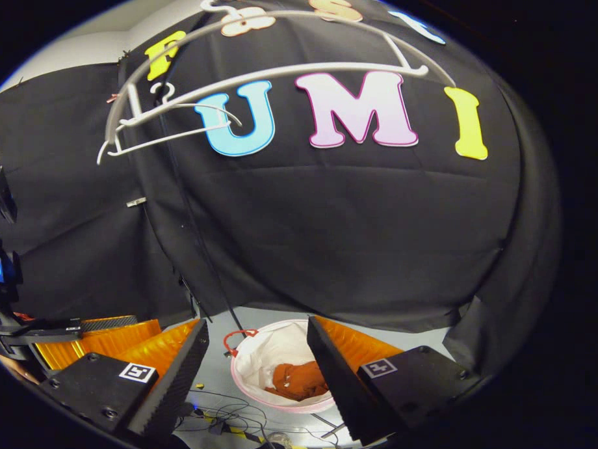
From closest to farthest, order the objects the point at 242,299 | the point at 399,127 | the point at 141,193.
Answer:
the point at 399,127
the point at 141,193
the point at 242,299

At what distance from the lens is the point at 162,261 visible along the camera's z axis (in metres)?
0.988

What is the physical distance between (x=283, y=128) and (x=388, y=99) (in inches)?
14.33

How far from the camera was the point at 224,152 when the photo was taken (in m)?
0.691

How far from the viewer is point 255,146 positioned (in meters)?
0.657

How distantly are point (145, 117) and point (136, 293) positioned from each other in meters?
1.176

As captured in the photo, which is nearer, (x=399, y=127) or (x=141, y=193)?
(x=399, y=127)

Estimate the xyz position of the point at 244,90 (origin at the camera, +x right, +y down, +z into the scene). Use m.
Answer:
(-0.152, -0.527, 0.555)

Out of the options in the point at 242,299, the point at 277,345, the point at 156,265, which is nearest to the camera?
the point at 277,345

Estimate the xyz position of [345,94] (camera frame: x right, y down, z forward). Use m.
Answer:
(0.167, -0.436, 0.501)

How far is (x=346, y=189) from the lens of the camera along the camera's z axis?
2.133ft

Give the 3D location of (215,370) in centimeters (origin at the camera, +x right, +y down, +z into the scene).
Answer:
(-37.4, 86.3, 75.2)

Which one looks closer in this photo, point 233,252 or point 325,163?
point 325,163

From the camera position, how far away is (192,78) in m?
0.537

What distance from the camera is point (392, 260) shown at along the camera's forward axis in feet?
2.384

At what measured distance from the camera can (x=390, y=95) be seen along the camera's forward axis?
460mm

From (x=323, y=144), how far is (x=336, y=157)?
6.0 centimetres

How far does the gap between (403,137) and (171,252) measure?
123.3 cm

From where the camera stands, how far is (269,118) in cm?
60.0

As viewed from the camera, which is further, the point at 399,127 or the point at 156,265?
the point at 156,265

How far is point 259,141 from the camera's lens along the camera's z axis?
2.120 feet

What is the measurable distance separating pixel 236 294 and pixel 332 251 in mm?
738

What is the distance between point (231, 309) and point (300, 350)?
1.168ft
